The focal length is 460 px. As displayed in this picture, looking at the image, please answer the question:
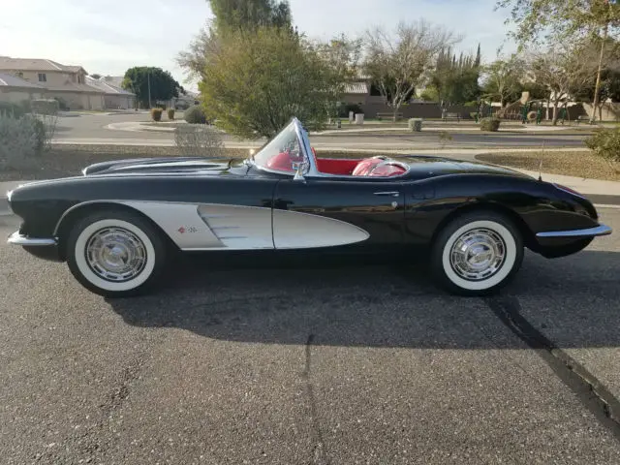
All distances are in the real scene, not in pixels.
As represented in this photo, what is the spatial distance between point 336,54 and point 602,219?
1048 cm

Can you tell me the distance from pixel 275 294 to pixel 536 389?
189 cm

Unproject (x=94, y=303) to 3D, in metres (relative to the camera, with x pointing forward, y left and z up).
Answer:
(3.38, 1.58, -0.52)

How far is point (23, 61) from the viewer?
76.1 metres

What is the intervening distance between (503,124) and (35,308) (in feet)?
126

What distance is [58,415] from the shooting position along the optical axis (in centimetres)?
218

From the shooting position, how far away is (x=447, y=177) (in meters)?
3.49

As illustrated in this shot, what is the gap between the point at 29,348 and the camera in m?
2.77

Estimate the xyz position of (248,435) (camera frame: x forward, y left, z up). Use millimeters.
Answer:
(2059, 275, -908)

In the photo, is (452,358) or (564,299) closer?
(452,358)

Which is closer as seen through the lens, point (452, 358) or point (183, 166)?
point (452, 358)

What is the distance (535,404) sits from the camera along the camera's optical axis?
229cm

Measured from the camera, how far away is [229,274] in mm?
4000

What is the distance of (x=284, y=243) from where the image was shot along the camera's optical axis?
11.0ft

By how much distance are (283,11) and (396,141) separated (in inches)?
773

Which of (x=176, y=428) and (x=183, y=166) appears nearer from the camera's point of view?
(x=176, y=428)

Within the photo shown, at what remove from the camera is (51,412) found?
7.21 feet

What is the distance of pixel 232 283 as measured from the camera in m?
3.81

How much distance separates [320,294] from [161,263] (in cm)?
122

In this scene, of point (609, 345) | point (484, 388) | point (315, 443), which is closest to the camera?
point (315, 443)

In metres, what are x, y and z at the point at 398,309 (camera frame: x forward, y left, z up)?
(3.33, -0.64, -0.56)

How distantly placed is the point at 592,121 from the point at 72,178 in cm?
4569

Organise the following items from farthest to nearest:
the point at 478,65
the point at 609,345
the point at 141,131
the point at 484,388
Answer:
the point at 478,65, the point at 141,131, the point at 609,345, the point at 484,388
